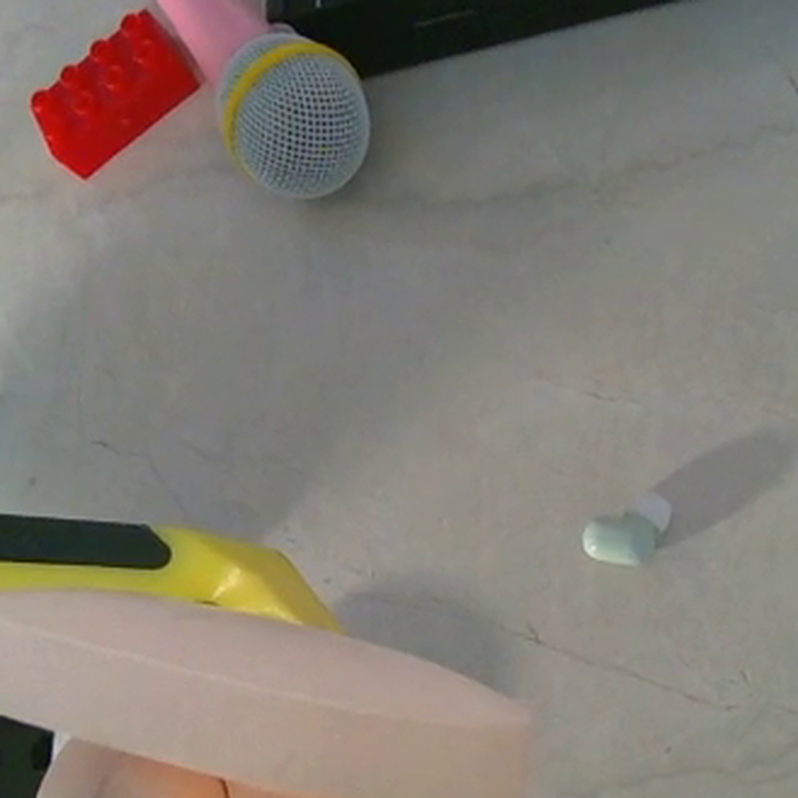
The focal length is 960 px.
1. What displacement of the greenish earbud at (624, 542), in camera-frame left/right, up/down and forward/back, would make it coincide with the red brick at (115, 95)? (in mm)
182 mm left; 175 mm up; 91 mm forward
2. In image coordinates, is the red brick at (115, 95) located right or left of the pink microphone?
left
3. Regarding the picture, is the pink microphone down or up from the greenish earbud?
up
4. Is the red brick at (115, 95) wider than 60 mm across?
no
